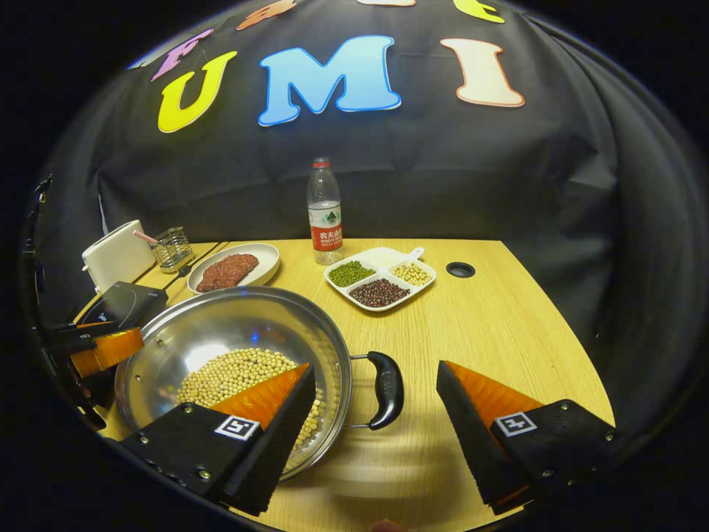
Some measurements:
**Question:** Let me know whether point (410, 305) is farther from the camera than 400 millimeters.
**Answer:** no

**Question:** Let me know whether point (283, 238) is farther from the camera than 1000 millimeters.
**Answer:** no

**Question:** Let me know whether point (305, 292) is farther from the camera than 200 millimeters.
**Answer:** yes

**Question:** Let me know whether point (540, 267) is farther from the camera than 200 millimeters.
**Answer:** yes

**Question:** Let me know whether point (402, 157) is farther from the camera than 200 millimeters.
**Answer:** yes

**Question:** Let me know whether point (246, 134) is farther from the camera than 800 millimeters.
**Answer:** no

